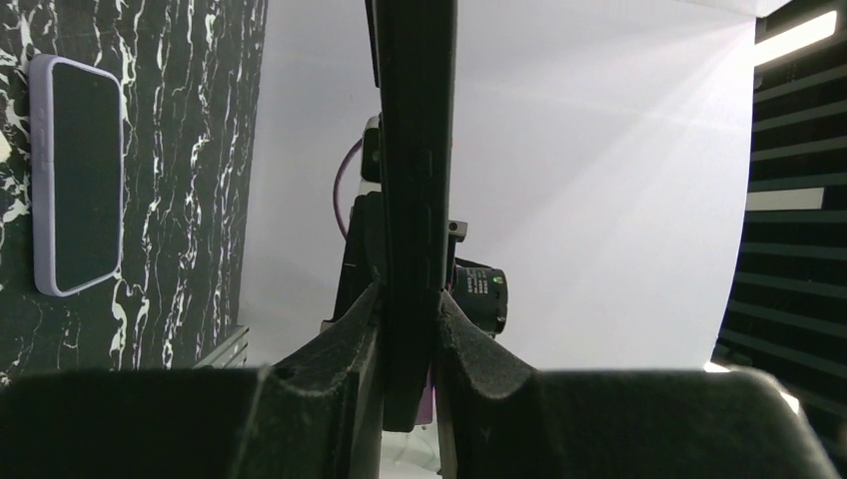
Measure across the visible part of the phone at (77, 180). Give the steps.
True span ≈ 15.1 cm
Edge pixels: (75, 61), (79, 291)
Apparent span = √((79 − 75)² + (291 − 61)²) = 230 px
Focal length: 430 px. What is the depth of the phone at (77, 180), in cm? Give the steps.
Distance = focal length × true span ÷ apparent span = 430 × 15.1 ÷ 230 = 28.2 cm
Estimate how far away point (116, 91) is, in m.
0.312
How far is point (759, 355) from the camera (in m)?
2.159
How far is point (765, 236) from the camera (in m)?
2.144
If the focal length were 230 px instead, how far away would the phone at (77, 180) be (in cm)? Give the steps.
Distance = focal length × true span ÷ apparent span = 230 × 15.1 ÷ 230 = 15.1 cm
